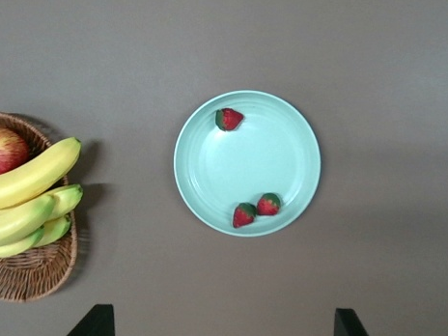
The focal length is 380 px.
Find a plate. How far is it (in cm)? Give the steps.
Pixel: (224, 169)
Edge pixels: (174, 163), (320, 163)
Span in the image = 320 − 174 = 146 px
Real span ≈ 19.8 cm
Distance from the camera = focal length × real span ÷ span in the image = 380 × 19.8 ÷ 146 = 51.5 cm
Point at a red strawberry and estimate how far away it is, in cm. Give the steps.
Pixel: (229, 118)
Edge pixels: (216, 114), (238, 124)
Span in the image = √((238 − 216)² + (124 − 114)²) = 24 px
Real span ≈ 3.2 cm
Distance from the camera = focal length × real span ÷ span in the image = 380 × 3.2 ÷ 24 = 50.7 cm
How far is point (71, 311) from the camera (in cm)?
58.9
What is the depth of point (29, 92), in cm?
52.7
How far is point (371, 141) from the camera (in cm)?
51.8
